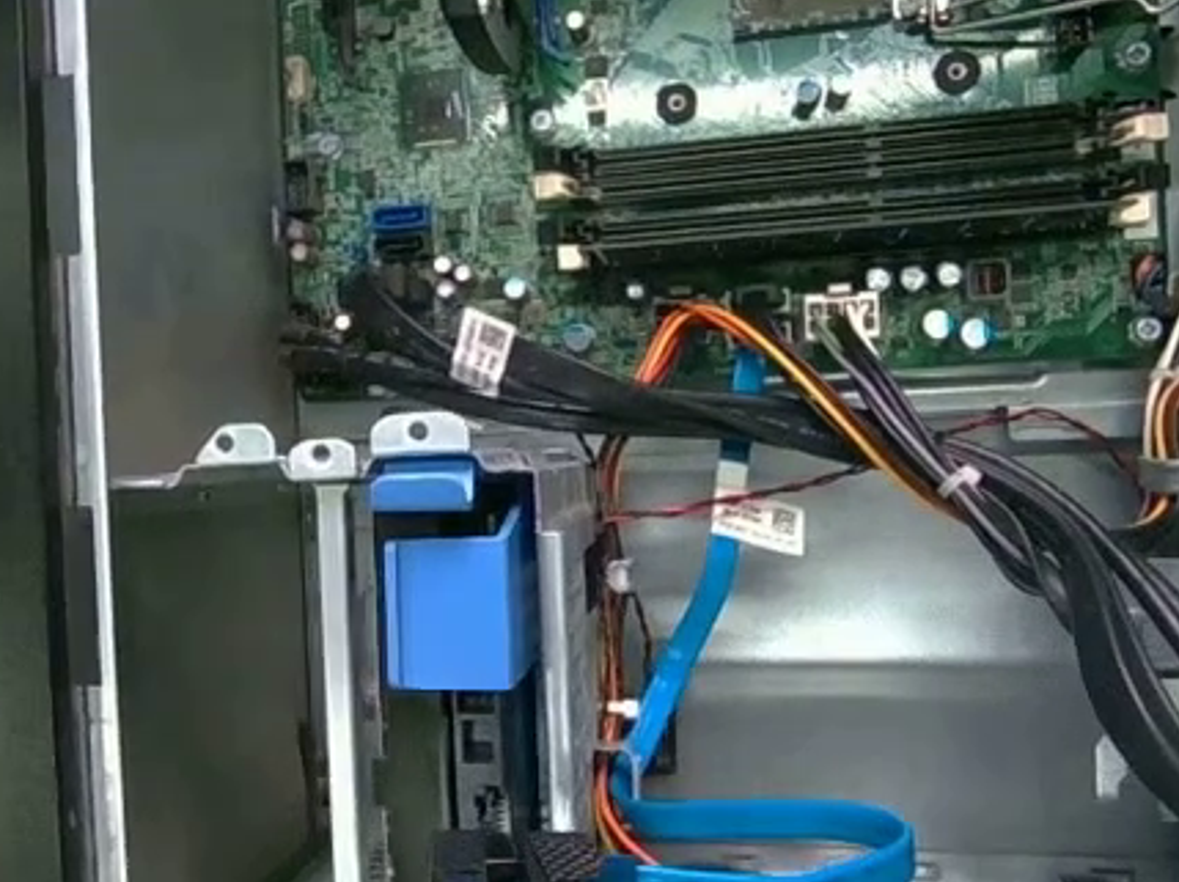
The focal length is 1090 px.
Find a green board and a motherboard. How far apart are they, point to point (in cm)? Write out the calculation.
Green board: pixel (391, 130), depth ≈ 33.6 cm
Motherboard: pixel (636, 50), depth ≈ 31.8 cm
Offset across the image ≈ 7.4 cm
Depth offset = 33.6 − 31.8 = 1.8 cm
Distance = √(offset across the image² + depth offset²) = √(7.4² + 1.8²) = 7.6 cm
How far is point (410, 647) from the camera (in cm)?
19.0
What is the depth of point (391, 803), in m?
0.197
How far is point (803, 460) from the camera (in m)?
0.277
